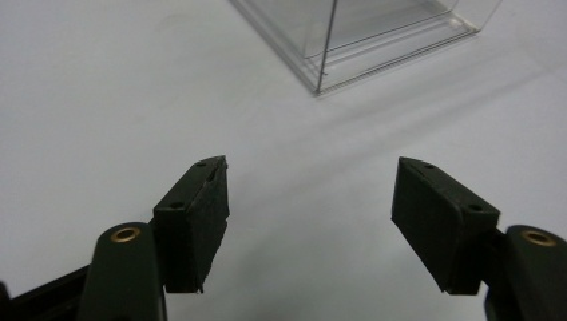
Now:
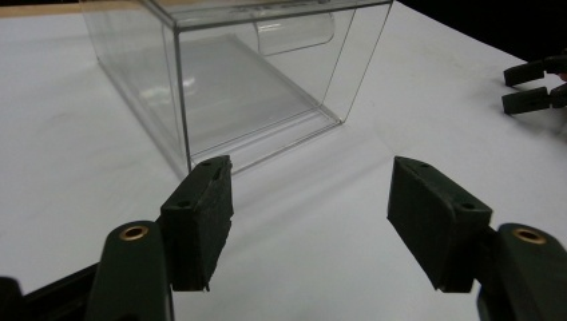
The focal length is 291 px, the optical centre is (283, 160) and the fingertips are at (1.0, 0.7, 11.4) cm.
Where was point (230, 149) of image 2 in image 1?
[346, 55]
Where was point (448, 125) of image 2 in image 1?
out of view
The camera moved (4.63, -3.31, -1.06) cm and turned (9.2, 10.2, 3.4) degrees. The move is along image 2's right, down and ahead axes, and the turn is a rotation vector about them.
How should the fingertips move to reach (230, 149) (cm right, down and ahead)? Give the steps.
Match in image 1: (346, 55)
Lens distortion: small
Without the rotation = (346, 55) rotated by (-9.2, -10.2, -3.4) degrees = (287, 105)
Parallax in x = 287 − 230 = 57 px
Pixels from centre = 287 − 283 = 4 px
Depth = (focal length × move right − pixels from centre × move ahead) / parallax = (291 × 4.63 − 4 × (-1.06)) / 57 = (1347.33 − (-4.24)) / 57 = 1351.57 / 57 = 23.7 cm
Right of the camera = (x − centre x) × depth / focal length = (230 − 283) × 23.7 / 291 = -4.3 cm
Down from the camera = (y − centre y) × depth / focal length = (149 − 160) × 23.7 / 291 = -0.9 cm
From the fingertips = (right, down, depth) − fingertips = (-4.3, -0.9, 23.7) − (1.0, 0.7, 11.4) = (-5.3, -1.6, 12.3) cm
Between the fingers? no
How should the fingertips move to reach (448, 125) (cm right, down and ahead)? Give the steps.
Match in image 1: out of view, so can't triangulate
Estimated depth ≈ 30.8 cm
Right of the camera ≈ 17.6 cm
Down from the camera ≈ -3.8 cm
From the fingertips = (right, down, depth) − fingertips = (17.6, -3.8, 30.8) − (1.0, 0.7, 11.4) = (16.6, -4.5, 19.4) cm
Between the fingers? no
